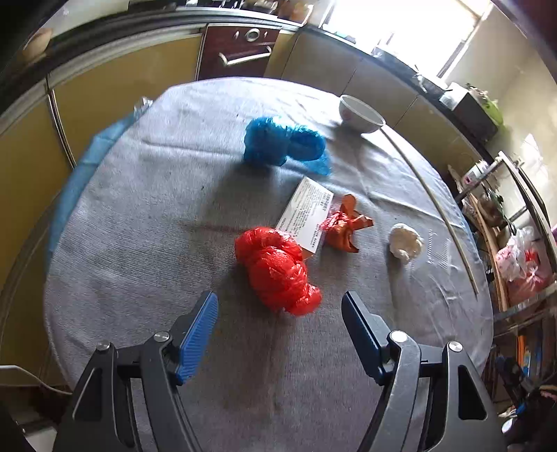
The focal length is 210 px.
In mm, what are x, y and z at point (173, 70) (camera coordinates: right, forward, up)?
(-259, 358, 420)

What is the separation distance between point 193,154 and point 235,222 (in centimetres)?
11.6

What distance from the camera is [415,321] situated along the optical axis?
9.08 inches

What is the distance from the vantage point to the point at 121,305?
0.472 ft

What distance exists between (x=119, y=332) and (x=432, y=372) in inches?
8.41

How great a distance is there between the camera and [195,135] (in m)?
0.27

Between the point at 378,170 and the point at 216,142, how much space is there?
11.74 inches

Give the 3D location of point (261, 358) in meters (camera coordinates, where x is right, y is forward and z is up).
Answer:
(-0.014, 0.164, -0.103)

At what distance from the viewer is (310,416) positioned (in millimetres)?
146

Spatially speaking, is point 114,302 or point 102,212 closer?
point 114,302

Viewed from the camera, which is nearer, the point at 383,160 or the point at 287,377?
the point at 287,377

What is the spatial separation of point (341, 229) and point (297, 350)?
0.14m

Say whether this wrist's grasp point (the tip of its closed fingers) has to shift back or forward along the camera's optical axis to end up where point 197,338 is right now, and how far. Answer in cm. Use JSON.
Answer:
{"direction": "back", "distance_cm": 4.7}

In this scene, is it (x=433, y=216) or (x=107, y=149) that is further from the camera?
(x=433, y=216)

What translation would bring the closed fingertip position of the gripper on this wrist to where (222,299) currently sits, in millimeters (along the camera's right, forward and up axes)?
(-49, 49, -18)

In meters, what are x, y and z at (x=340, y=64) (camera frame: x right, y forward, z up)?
(0.395, 0.972, 1.103)

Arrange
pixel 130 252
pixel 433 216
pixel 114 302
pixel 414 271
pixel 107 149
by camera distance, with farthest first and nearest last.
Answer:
pixel 433 216 > pixel 414 271 > pixel 107 149 > pixel 130 252 > pixel 114 302

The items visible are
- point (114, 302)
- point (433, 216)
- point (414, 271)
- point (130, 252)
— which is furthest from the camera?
point (433, 216)

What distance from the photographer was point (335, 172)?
315mm

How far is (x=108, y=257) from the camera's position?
0.16 m

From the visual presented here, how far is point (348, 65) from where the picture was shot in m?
0.96

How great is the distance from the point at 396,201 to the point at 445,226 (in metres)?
0.17

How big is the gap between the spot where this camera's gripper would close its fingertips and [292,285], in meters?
0.03

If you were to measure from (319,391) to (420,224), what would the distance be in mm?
334

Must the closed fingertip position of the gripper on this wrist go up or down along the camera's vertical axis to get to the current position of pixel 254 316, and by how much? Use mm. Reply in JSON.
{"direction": "down", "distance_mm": 34}

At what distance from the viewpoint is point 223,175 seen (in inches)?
9.63

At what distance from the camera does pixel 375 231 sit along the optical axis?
0.920ft
